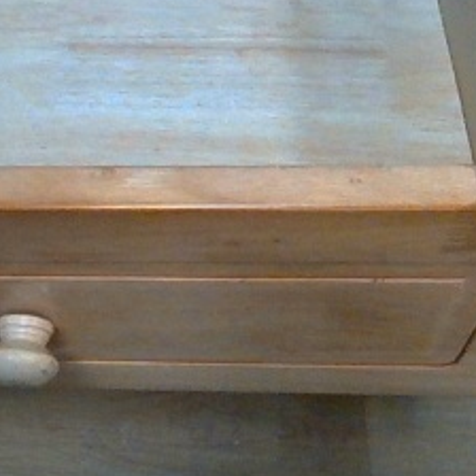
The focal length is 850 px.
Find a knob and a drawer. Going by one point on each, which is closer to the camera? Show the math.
Knob: pixel (20, 362), depth ≈ 26.4 cm
Drawer: pixel (209, 103), depth ≈ 36.5 cm
Depths: 26.4 < 36.5
Answer: knob
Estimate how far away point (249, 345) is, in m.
0.28
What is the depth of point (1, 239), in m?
0.23
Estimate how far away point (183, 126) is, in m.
0.36
